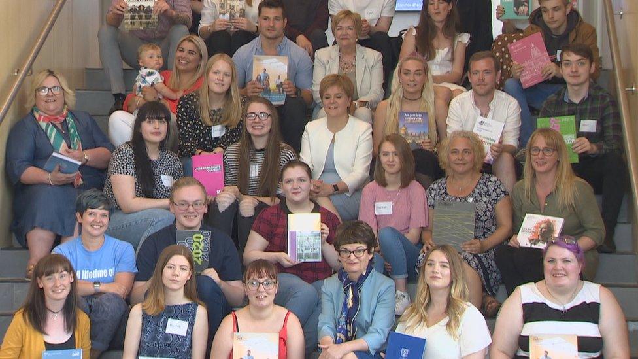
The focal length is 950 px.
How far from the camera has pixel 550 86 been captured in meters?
6.55

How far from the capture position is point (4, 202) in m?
5.66

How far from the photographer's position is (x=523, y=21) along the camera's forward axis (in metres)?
7.29

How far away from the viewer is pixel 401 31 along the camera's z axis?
7.61 metres

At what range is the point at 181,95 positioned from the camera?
259 inches

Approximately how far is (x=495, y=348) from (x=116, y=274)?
6.38 feet

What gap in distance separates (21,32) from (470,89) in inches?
117

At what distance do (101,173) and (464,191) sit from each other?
2.27 meters

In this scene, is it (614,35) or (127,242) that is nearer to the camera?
(127,242)

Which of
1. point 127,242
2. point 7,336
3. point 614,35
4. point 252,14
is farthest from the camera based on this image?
point 252,14

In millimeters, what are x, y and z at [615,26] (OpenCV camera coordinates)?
(2004, -1034, 6445)

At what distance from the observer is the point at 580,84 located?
596cm

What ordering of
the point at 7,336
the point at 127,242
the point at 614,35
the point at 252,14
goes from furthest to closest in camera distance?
the point at 252,14, the point at 614,35, the point at 127,242, the point at 7,336

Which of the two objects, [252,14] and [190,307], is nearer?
[190,307]

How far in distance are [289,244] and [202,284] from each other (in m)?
0.57

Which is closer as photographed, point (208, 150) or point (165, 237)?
point (165, 237)

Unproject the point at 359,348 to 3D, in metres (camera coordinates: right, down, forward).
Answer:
(0.19, 0.79, 4.46)

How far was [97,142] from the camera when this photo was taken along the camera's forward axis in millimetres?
6016

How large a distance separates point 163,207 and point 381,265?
135cm

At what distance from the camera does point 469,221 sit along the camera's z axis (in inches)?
203

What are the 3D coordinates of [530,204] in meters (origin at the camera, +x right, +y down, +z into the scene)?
(1.18, 0.14, 5.34)

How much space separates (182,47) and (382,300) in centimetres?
274

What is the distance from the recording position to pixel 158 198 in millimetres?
5641
